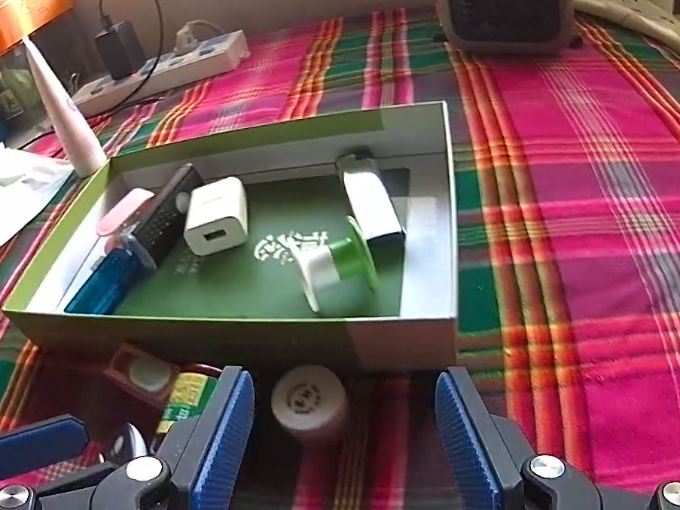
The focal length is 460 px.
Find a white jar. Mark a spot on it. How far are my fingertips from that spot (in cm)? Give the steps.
Where the fingertips would meet: pixel (344, 389), depth ≈ 12.9 cm
White jar: pixel (308, 402), depth ≈ 15.9 cm
Forward = object depth − fingertip depth = 15.9 − 12.9 = 3.0 cm
Right of the fingertips ≈ -1.3 cm
Down from the fingertips ≈ 1.3 cm
Total distance = √(forward² + right² + down²) = √(3.0² + (-1.3)² + 1.3²) = 3.5 cm
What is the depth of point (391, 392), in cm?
17.5
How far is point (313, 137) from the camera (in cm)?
27.4
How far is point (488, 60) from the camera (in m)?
0.36
